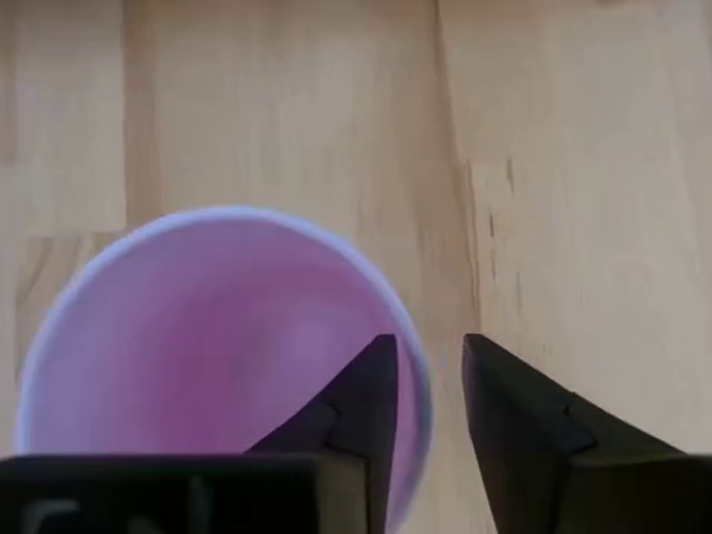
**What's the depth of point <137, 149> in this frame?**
0.21 metres

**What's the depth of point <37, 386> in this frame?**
0.10 metres

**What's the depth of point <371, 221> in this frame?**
0.20 metres

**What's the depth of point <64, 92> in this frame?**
0.22 metres

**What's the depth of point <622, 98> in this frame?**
0.20 metres

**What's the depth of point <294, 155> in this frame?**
0.20 metres

